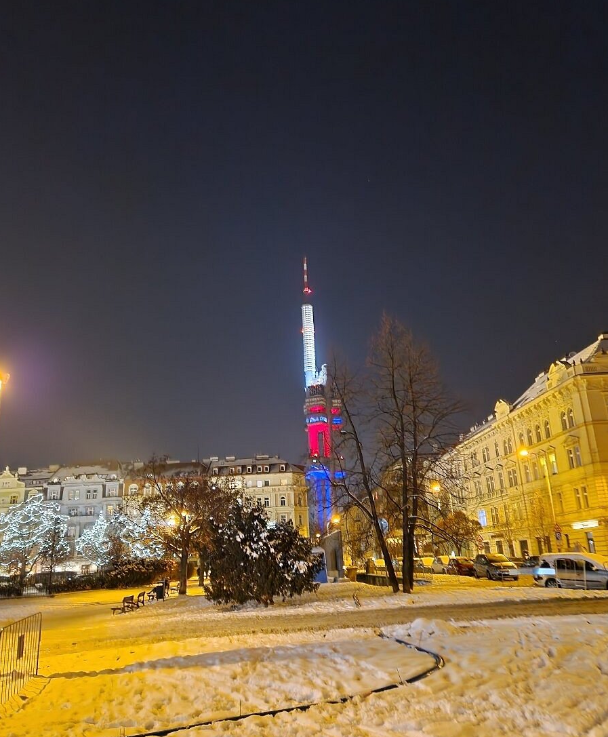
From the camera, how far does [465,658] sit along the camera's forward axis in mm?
9248

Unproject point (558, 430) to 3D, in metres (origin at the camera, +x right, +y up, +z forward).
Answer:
(23.64, -5.87, 52.51)

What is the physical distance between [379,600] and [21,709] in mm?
15363

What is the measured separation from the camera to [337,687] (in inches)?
326

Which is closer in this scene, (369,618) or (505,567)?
(369,618)

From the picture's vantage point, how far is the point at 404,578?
2477 centimetres

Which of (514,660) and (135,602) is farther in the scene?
(135,602)

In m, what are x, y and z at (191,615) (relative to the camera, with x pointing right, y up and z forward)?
(-4.19, -9.24, 20.90)

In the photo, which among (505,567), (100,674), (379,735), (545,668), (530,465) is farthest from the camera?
(530,465)

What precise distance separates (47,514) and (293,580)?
4966 centimetres

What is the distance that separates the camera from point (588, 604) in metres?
18.2

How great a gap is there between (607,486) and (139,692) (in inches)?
1830

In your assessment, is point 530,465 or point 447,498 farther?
point 530,465

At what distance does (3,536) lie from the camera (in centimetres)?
6761

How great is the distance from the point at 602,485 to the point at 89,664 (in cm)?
4505

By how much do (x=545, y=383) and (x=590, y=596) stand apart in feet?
131

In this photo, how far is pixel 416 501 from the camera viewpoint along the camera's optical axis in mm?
25800

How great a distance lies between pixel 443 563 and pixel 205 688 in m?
49.1

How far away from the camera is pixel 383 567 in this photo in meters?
45.1

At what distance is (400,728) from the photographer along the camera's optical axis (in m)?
6.61

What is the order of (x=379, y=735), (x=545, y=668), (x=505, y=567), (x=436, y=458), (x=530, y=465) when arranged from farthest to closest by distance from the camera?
(x=530, y=465)
(x=505, y=567)
(x=436, y=458)
(x=545, y=668)
(x=379, y=735)

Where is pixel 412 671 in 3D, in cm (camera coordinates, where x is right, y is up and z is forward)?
(168, -470, 870)

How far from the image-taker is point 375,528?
1016 inches
